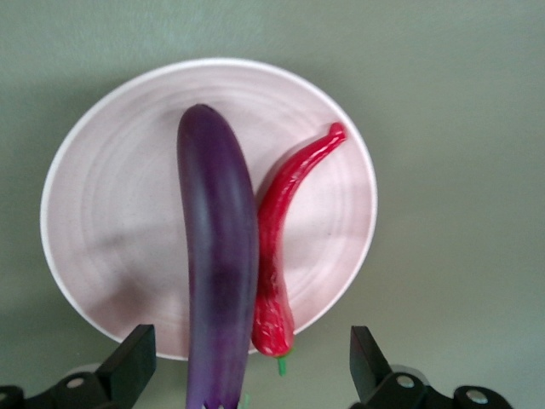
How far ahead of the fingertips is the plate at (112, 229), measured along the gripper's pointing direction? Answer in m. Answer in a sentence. The forward offset of the plate at (112, 229) from the gripper's fingertips along the gripper's axis is 0.04 m.
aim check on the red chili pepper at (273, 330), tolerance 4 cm Yes.
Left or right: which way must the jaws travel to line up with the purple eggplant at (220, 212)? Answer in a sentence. To center on the purple eggplant at (220, 212), the arm must translate left.
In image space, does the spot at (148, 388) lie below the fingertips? Yes.
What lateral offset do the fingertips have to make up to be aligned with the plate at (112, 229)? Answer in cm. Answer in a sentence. Relative to the jaws, the side-to-side position of the plate at (112, 229) is 9 cm left.
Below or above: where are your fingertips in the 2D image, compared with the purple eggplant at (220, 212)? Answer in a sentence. In the 2D image, the fingertips are below the purple eggplant at (220, 212).
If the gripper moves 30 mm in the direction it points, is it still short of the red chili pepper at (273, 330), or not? Yes.
